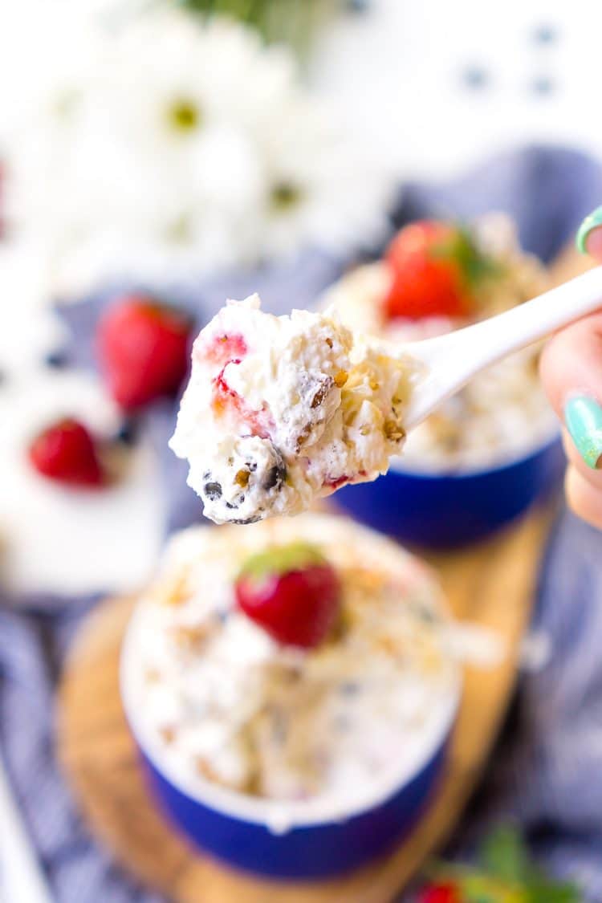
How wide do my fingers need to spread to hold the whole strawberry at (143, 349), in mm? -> My estimate is 32 millimetres.
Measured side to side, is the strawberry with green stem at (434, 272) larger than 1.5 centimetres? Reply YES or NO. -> YES
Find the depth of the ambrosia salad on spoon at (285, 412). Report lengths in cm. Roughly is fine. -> Somewhere near 32 centimetres.
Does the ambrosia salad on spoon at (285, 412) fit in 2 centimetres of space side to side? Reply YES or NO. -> NO
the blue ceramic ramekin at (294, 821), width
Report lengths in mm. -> I'd put it at 80 millimetres.
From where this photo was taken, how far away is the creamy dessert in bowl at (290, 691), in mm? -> Around 426 millimetres.
